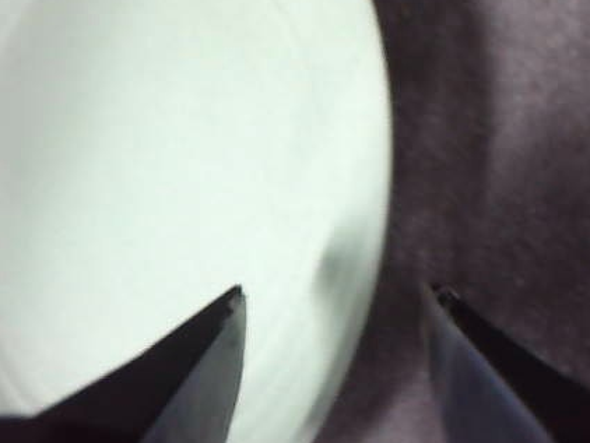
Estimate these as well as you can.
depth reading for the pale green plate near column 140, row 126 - 0.181m
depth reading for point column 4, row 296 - 0.215m
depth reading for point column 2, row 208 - 0.217m
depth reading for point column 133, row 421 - 0.082m
